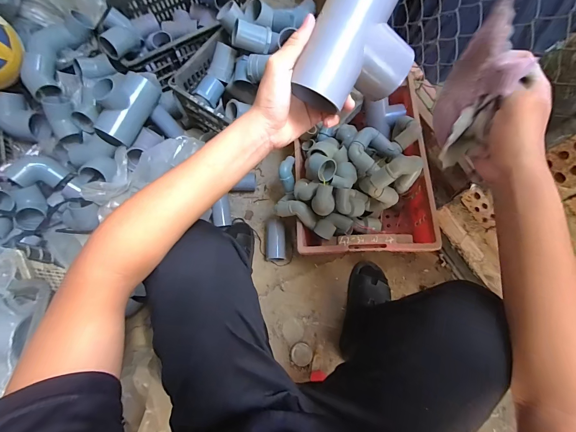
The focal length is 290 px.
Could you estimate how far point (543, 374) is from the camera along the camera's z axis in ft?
0.91

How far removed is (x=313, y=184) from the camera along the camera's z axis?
70.9 centimetres

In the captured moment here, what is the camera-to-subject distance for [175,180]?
0.32 meters

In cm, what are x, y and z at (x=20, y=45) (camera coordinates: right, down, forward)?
(-70.3, -44.7, 75.0)

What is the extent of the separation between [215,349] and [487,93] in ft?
1.39

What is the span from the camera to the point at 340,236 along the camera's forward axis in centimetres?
72.7

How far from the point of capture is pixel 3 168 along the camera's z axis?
0.77 metres

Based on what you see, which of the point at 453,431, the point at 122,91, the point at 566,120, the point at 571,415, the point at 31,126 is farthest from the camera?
the point at 31,126

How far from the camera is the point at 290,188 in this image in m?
0.80

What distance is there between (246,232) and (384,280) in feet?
1.39

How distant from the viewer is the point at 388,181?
2.102ft

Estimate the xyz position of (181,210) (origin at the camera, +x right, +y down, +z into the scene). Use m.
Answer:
(-0.118, -0.006, 0.317)

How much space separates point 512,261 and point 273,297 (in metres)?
0.62

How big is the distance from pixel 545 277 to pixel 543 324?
0.05 meters

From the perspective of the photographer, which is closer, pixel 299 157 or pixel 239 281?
pixel 239 281

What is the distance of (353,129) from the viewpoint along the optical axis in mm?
870

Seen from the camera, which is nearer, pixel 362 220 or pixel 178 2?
pixel 362 220

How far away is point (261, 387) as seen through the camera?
1.412 ft

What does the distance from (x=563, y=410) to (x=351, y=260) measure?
1.939 feet

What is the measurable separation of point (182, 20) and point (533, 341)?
1.34m

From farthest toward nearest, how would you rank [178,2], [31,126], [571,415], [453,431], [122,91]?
[178,2]
[31,126]
[122,91]
[453,431]
[571,415]

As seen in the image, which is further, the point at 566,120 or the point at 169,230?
the point at 566,120

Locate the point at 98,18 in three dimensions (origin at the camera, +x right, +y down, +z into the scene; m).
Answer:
(-0.590, -0.616, 0.890)
